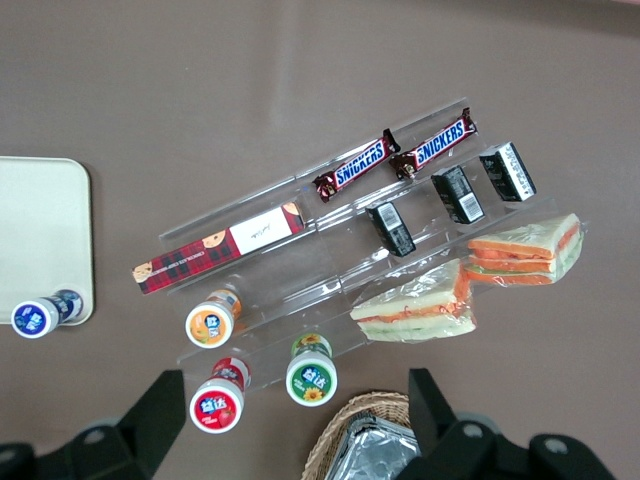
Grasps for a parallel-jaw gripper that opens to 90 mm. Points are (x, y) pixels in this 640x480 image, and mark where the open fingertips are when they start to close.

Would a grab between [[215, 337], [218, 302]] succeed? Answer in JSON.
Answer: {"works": false, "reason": "too_narrow"}

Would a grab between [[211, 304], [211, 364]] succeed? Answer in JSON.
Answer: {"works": false, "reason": "finger_hits_object"}

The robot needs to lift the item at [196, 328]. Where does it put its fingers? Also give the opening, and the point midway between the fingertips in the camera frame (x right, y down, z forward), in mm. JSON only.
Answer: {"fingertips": [[191, 300], [239, 338]], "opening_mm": 77, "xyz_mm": [-139, 101, 491]}

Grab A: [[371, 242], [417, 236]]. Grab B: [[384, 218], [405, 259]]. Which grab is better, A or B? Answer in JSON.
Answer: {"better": "A", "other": "finger_hits_object"}

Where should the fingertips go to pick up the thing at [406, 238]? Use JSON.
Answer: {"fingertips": [[371, 237], [407, 218]]}

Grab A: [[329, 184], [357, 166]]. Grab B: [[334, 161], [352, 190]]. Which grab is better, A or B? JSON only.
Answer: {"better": "B", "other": "too_narrow"}

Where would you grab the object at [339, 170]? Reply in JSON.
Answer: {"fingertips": [[352, 152], [367, 176]]}

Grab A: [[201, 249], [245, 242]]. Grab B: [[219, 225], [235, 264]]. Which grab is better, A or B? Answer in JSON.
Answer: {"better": "B", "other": "too_narrow"}

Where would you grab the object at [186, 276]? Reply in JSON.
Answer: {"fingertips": [[214, 226], [232, 266]]}

